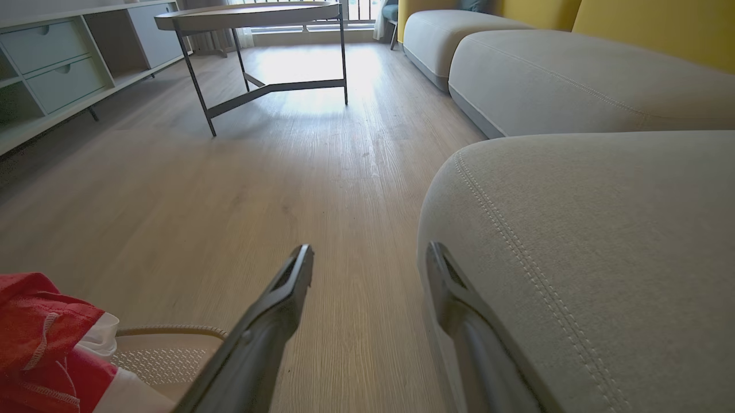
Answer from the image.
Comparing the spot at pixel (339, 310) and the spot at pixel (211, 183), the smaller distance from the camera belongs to the spot at pixel (339, 310).
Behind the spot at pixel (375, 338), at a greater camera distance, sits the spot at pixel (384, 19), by 242 centimeters.
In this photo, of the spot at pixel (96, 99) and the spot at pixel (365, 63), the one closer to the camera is the spot at pixel (96, 99).
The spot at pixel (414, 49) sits 202 centimeters from the camera.
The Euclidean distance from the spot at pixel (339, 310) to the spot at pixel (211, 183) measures 68 centimeters.
